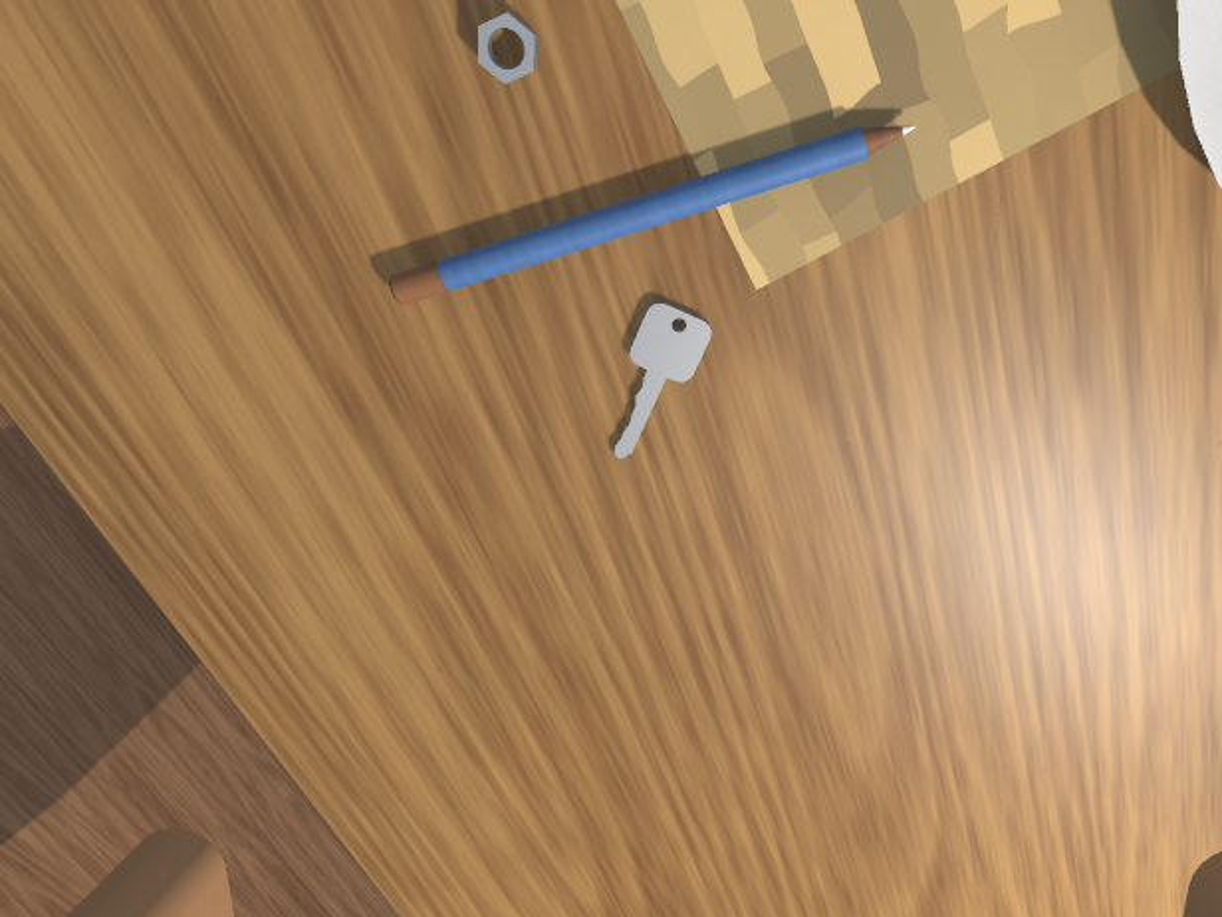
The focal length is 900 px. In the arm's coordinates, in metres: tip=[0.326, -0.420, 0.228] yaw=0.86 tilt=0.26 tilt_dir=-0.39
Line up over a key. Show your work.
Key: at (661, 360)
Going straight down, the gripper lands at: (665, 367)
Gap right in the image: about -0.001 m
Gap up in the image: about 0.002 m
Image right, in the arm's axes = (cos(yaw), sin(yaw)) = (cos(0.86), sin(0.86)) = (0.652, 0.758)
Image up, in the arm's axes = (-sin(yaw), cos(yaw)) = (-0.758, 0.652)
Move = gap right * image right + gap up * image up = -0.001 * (0.652, 0.758) + 0.002 * (-0.758, 0.652) = (-0.002, 0.001) m
New position = tip + move = (0.326, -0.420) + (-0.002, 0.001) = (0.324, -0.419) m
Length of the move = sqrt((-0.002)^2 + 0.001^2) = 0.002 m
Already lined up (within 0.02 m)? 0.002 < 0.02, so yes
